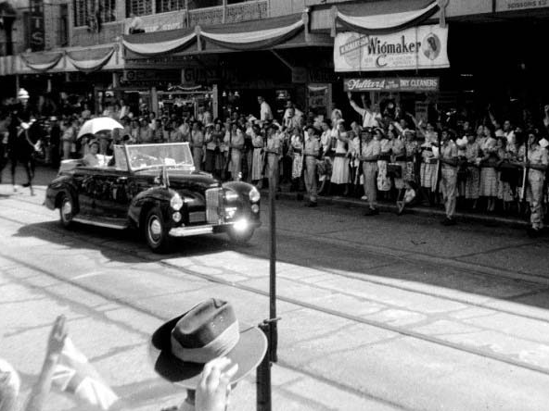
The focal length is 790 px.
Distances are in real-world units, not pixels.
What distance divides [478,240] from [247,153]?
834 centimetres

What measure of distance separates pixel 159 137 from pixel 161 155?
34.7ft

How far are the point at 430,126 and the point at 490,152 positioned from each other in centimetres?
167

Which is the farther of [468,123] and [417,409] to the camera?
[468,123]

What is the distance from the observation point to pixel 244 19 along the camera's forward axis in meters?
23.8

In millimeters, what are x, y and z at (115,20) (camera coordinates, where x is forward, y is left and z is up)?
(30579, 6128, 7129)

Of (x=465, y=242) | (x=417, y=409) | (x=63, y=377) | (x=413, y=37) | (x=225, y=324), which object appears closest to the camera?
(x=225, y=324)

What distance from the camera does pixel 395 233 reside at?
1329 cm

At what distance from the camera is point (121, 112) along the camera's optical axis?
27222 millimetres

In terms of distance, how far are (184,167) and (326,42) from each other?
641 centimetres

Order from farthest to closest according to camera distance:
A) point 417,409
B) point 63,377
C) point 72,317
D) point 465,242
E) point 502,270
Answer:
1. point 465,242
2. point 502,270
3. point 72,317
4. point 417,409
5. point 63,377

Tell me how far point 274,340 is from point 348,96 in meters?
16.6

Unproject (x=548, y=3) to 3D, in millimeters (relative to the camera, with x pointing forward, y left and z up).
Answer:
(13050, -4500, 3328)

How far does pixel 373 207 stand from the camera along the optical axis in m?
15.5

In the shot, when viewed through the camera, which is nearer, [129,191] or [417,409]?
[417,409]

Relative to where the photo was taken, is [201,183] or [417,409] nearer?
[417,409]

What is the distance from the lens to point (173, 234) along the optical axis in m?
11.3

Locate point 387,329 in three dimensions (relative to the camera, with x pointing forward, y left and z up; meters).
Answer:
(7.63, -1.08, -1.19)

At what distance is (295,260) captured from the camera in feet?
36.4

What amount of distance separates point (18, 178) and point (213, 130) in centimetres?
629

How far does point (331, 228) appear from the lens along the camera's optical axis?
13995 millimetres

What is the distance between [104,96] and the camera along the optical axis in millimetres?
31890

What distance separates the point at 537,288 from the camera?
30.8ft
